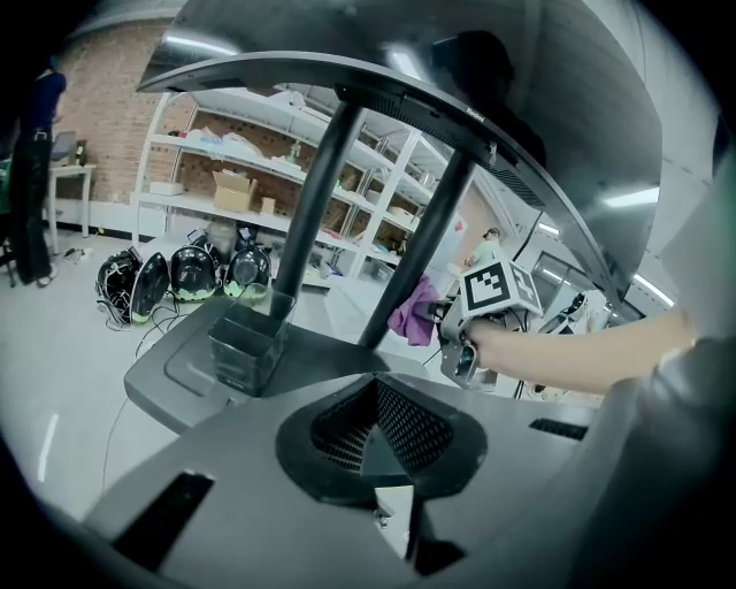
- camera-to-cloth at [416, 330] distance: 30 cm
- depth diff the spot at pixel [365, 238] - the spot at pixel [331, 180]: 142 cm
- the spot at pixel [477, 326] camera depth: 19 cm
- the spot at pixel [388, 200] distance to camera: 156 cm
